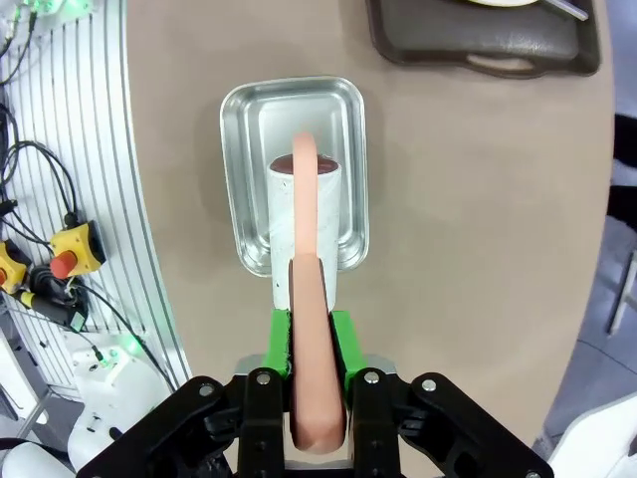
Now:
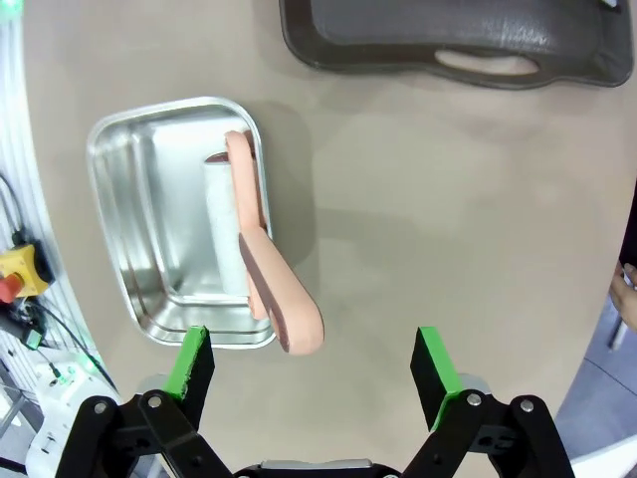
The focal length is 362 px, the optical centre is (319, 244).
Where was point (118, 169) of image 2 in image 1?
[234, 130]
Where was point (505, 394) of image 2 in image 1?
[526, 329]
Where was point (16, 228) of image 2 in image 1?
[69, 209]
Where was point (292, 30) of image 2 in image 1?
[375, 35]
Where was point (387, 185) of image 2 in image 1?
[435, 148]
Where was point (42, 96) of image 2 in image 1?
[147, 71]
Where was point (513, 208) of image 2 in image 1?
[522, 166]
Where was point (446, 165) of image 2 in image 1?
[475, 134]
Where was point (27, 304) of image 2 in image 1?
[72, 286]
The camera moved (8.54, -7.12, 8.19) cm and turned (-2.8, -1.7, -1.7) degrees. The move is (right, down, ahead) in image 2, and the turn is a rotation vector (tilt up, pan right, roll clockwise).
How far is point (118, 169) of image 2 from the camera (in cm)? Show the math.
In image 1: (234, 130)
Lens distortion: too large to triangulate
Depth by eye ≈ 24.5 cm
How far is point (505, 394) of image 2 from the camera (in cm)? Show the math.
In image 1: (526, 329)
Lens distortion: too large to triangulate
Depth by eye ≈ 36.7 cm
